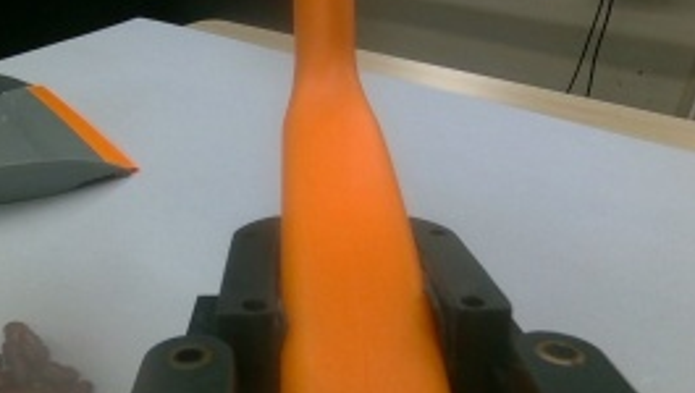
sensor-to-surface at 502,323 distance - 78 mm
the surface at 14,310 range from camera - 222 mm
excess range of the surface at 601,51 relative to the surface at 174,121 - 982 mm
